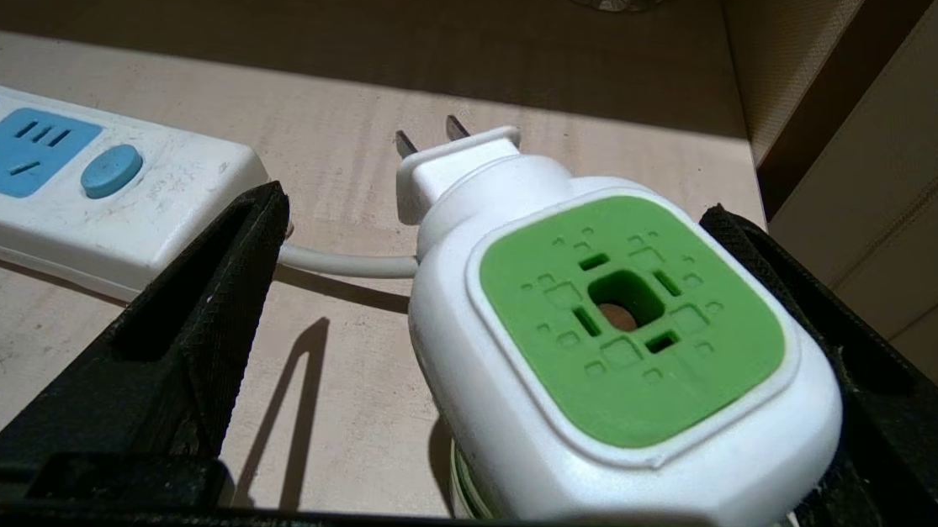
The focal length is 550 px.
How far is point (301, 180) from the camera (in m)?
0.205
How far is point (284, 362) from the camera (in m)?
0.160
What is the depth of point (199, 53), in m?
0.254
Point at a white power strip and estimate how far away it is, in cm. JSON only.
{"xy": [66, 188], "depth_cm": 16.0}
